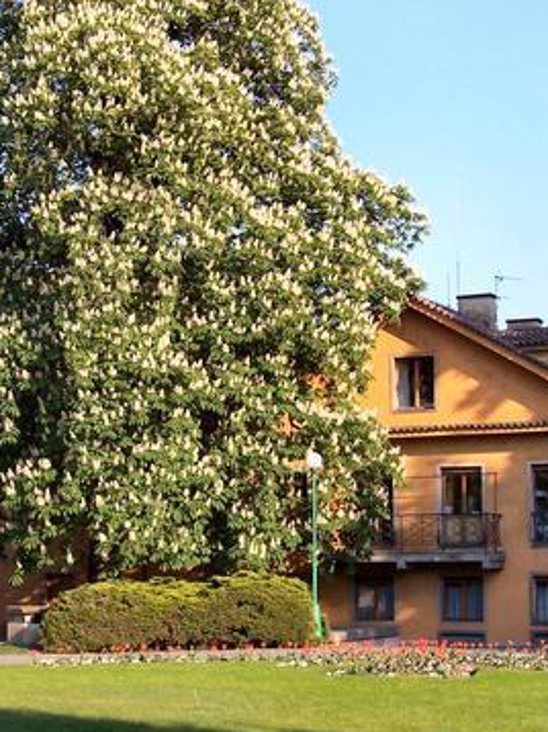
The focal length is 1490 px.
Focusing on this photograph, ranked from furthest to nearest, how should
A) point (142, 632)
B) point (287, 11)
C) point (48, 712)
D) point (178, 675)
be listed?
point (287, 11)
point (142, 632)
point (178, 675)
point (48, 712)

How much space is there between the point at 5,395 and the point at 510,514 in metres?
14.1

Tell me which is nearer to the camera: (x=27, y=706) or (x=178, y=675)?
(x=27, y=706)

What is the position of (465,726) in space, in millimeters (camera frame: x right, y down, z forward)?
(2130, 4022, 16814)

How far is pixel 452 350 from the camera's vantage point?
4220 cm

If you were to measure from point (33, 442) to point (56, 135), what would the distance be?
25.0 ft

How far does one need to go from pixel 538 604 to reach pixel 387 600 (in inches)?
170

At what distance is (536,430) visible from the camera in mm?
40401

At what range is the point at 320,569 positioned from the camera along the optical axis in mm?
40622

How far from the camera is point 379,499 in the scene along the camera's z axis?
39152mm

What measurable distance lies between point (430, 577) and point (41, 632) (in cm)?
1193

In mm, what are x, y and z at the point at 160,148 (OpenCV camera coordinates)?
(-2740, -5258, 35843)

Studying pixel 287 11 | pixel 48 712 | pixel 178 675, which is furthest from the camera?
pixel 287 11

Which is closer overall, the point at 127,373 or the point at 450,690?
the point at 450,690

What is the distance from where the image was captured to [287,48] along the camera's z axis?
1599 inches

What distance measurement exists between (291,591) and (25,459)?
8153 mm

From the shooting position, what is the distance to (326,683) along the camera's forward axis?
22.8 metres

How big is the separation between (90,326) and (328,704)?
1629cm

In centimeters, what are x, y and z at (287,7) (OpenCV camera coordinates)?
(37, -990, 4089)

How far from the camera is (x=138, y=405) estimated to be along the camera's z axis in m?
34.1

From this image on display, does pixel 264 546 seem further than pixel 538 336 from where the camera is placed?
No

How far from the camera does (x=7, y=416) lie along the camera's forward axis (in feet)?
118

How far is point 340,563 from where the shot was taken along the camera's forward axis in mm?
41571
